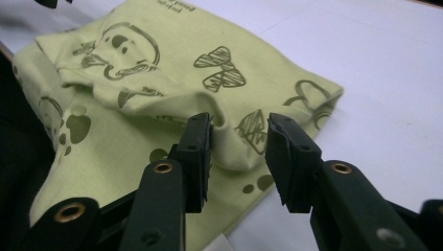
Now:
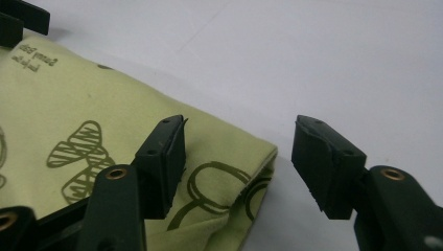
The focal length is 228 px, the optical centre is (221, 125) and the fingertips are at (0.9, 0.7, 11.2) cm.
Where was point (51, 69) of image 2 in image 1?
[191, 13]
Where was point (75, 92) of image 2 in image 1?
[212, 29]
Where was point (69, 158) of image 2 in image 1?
[210, 63]
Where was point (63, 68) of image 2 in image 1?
[200, 14]
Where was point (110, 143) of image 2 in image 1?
[236, 61]
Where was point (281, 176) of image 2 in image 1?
[344, 108]
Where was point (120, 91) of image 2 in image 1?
[244, 34]
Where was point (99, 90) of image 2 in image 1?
[230, 31]
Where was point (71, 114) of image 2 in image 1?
[209, 41]
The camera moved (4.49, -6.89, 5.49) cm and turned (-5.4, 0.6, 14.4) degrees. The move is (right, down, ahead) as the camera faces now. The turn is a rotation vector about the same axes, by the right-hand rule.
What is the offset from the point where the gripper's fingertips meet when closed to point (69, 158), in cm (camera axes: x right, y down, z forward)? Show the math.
Same point in image 1: (210, 63)
Lens distortion: small
With the camera's turn undone = (210, 63) rotated by (5.4, -0.6, -14.4) degrees = (189, 45)
Shift in x = 189 − 69 = 120 px
Pixels from centre = 189 − 221 = -32 px
Depth = (focal length × move right − pixels from centre × move ahead) ÷ shift = (228 × 4.49 − (-32) × 5.49) ÷ 120 = (1023.72 − (-175.68)) ÷ 120 = 1199.4 ÷ 120 = 10.0 cm
Right of the camera = (x − centre x) × depth ÷ focal length = (69 − 221) × 10.0 ÷ 228 = -6.7 cm
Down from the camera = (y − centre y) × depth ÷ focal length = (158 − 125) × 10.0 ÷ 228 = 1.4 cm
Offset = (right, down, depth) − fingertips = (-6.7, 1.4, 10.0) − (0.9, 0.7, 11.2) = (-7.6, 0.7, -1.2) cm
Between the fingers? no
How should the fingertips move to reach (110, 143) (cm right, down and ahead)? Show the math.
Same point in image 1: (236, 61)
Lens distortion: small
With the camera's turn undone = (236, 61) rotated by (5.4, -0.6, -14.4) degrees = (214, 36)
Shift in y = 36 − 143 = -107 px
Pixels from centre = 36 − 125 = -89 px
Depth = (focal length × move down − pixels from centre × move ahead) ÷ shift = (228 × (-6.89) − (-89) × 5.49) ÷ (-107) = (-1570.92 − (-488.61)) ÷ (-107) = -1082.31 ÷ (-107) = 10.1 cm
Right of the camera = (x − centre x) × depth ÷ focal length = (110 − 221) × 10.1 ÷ 228 = -4.9 cm
Down from the camera = (y − centre y) × depth ÷ focal length = (143 − 125) × 10.1 ÷ 228 = 0.8 cm
Offset = (right, down, depth) − fingertips = (-4.9, 0.8, 10.1) − (0.9, 0.7, 11.2) = (-5.8, 0.1, -1.1) cm
Between the fingers? no
